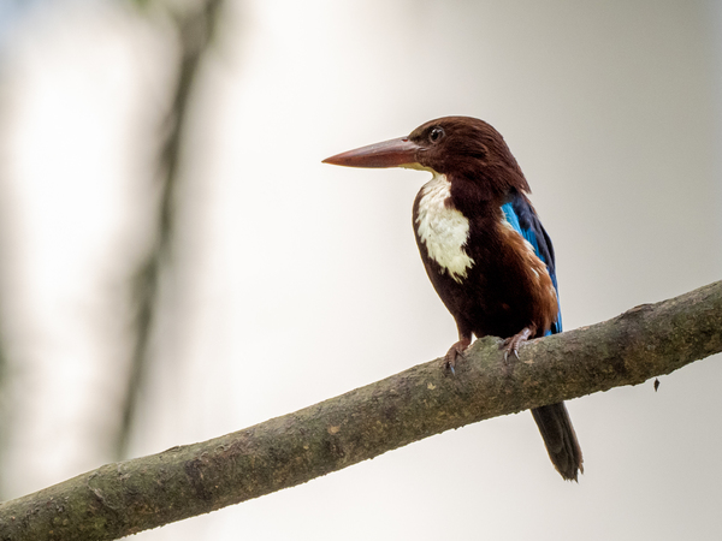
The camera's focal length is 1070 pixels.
Along the camera's viewing axis, the bird at pixel (483, 247) is 65 cm out.
A straight line from the spot at pixel (376, 426) to the bird at pixel (483, 247) would be 14 cm long.
From the lens, the spot at pixel (567, 378) is about 55 cm away.
